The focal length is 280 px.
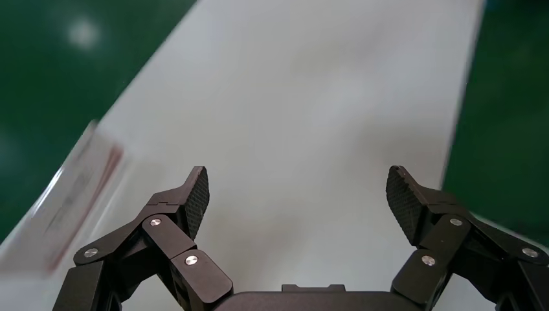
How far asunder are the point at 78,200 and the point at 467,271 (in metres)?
0.400

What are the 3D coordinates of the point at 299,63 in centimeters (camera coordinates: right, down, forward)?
(4.3, -17.2, 50.7)

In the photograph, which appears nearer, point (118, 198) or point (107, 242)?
point (107, 242)

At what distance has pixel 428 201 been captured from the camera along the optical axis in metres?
0.120

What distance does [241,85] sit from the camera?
483 mm

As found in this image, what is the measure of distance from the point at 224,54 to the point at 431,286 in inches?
19.77

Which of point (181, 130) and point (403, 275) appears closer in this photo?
point (403, 275)

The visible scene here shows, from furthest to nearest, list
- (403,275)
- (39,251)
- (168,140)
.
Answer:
1. (168,140)
2. (39,251)
3. (403,275)

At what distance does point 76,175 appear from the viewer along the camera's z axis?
333 mm

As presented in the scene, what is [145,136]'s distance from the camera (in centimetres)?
43.5

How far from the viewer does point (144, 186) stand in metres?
0.405

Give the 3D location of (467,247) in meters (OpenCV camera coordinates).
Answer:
(0.068, 0.031, 0.099)

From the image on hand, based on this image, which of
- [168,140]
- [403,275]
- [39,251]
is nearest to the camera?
[403,275]

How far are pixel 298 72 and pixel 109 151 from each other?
1.067 feet

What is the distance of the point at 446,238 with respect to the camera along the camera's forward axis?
94mm

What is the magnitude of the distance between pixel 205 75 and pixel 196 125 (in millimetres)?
98

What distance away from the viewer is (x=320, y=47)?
0.522m

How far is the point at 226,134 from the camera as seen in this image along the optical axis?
1.467 ft

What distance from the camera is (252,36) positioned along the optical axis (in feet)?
1.716

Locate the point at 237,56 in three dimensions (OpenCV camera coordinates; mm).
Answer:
(-68, -185, 505)

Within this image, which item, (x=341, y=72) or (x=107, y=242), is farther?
(x=341, y=72)

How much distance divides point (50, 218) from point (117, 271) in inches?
11.79
